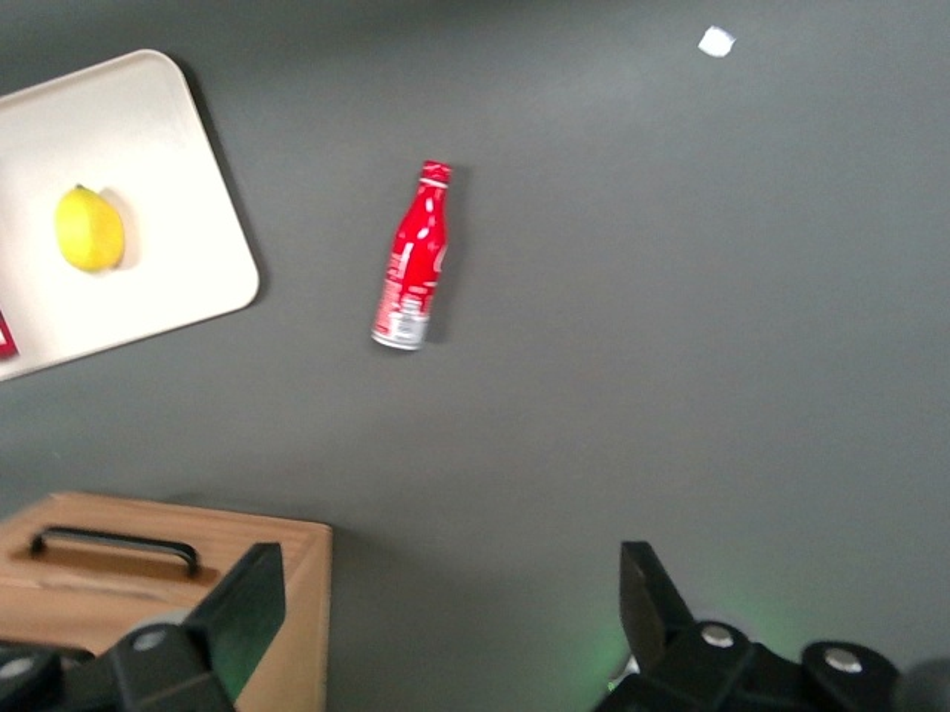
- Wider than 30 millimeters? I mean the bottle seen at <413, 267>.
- yes
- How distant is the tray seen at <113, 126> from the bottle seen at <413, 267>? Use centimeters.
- 33.8 centimeters
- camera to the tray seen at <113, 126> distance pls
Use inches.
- 22.6 inches
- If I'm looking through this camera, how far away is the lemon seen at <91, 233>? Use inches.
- 22.0 inches
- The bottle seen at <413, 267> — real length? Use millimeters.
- 190 millimeters
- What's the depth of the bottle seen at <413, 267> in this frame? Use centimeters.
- 57.0 centimeters
